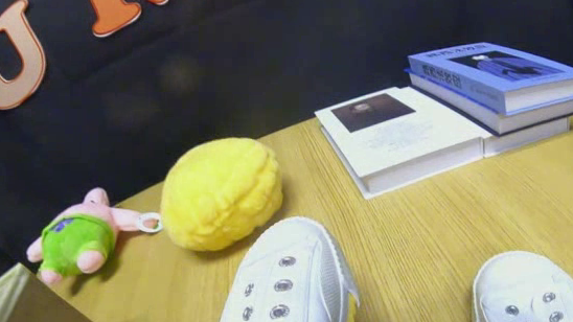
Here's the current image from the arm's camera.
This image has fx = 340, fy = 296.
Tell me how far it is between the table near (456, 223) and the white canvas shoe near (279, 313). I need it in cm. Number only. 22.8
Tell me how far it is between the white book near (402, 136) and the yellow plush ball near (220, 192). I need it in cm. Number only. 23.4
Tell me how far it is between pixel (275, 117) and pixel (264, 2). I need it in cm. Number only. 28.6
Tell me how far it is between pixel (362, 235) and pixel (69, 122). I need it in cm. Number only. 71.7
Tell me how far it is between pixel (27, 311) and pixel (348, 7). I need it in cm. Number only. 73.2
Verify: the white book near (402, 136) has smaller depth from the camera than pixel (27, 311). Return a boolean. False
